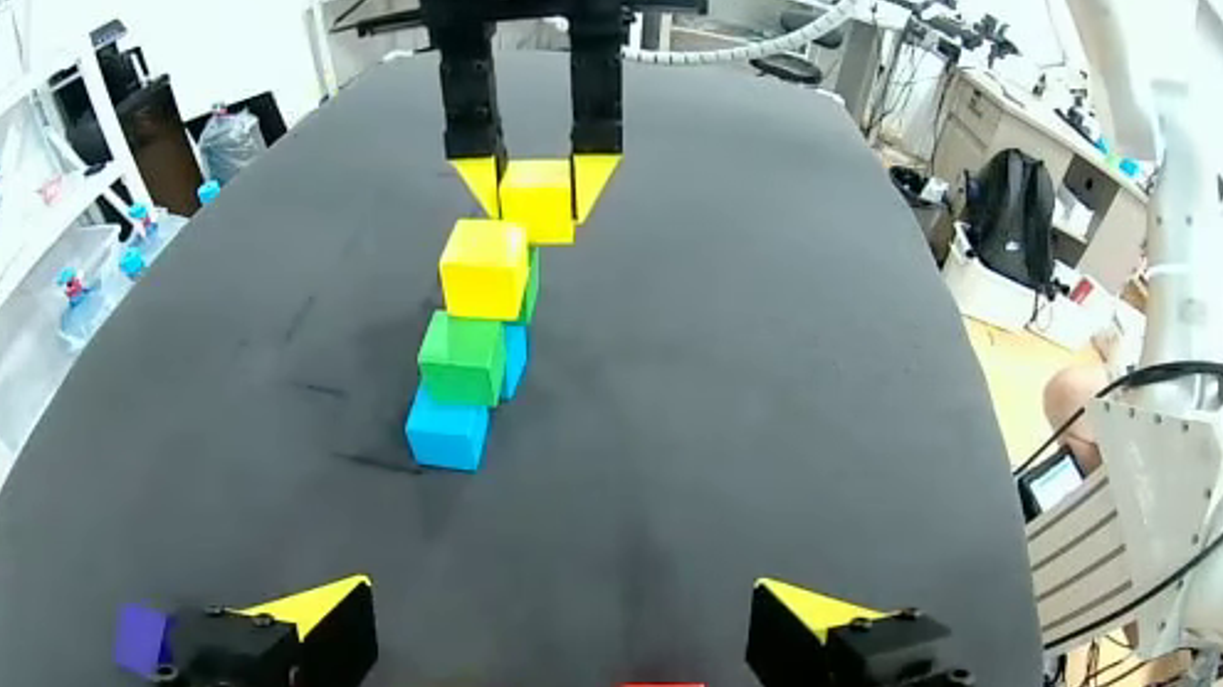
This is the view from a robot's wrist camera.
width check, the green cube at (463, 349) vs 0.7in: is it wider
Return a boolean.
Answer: true
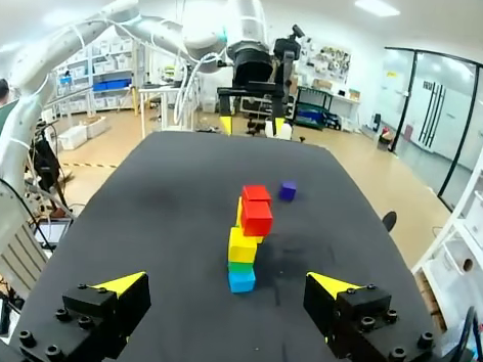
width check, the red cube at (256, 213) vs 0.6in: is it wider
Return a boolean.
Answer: true
